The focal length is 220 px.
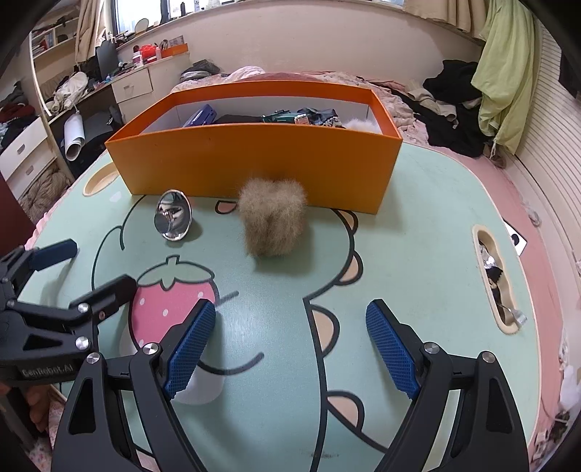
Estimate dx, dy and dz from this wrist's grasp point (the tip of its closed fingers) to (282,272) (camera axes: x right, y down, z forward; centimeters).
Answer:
(-0.5, -1.9, 0.7)

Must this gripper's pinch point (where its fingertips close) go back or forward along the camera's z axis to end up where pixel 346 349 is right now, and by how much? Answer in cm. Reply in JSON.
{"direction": "back", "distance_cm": 2.2}

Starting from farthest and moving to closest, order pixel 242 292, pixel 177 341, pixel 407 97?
1. pixel 407 97
2. pixel 242 292
3. pixel 177 341

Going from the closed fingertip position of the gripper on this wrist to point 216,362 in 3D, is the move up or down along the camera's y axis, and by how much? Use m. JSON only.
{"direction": "down", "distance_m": 0.026}

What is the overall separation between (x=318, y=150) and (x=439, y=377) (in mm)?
130

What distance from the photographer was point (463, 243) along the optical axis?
14.8 cm

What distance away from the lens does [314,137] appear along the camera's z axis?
11.9 cm

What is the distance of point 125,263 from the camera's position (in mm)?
139

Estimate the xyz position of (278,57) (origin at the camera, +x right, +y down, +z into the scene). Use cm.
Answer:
(-6.1, -110.9, 99.1)

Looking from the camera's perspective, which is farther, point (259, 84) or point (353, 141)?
point (259, 84)

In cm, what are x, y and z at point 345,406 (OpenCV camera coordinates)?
(2.8, 8.2, 8.8)

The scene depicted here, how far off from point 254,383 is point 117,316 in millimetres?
103

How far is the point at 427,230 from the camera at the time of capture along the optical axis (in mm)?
156

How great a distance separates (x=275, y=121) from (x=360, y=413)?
0.202m

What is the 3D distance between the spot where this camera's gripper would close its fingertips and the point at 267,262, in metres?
0.031

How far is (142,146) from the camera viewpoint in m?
0.135

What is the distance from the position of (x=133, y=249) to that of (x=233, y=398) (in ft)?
0.436

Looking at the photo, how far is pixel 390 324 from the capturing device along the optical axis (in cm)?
8.8

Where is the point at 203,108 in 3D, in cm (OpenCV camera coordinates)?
(-9.4, -14.9, 20.1)

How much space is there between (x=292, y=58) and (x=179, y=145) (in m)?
1.334

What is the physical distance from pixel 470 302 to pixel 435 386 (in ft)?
0.351

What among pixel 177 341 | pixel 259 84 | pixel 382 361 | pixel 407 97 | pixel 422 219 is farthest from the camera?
pixel 407 97

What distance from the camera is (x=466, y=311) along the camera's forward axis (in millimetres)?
113

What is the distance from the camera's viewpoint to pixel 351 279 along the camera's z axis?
0.132 m

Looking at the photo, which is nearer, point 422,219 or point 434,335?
point 434,335

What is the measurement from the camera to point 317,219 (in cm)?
16.2

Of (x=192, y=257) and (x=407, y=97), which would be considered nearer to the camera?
(x=192, y=257)
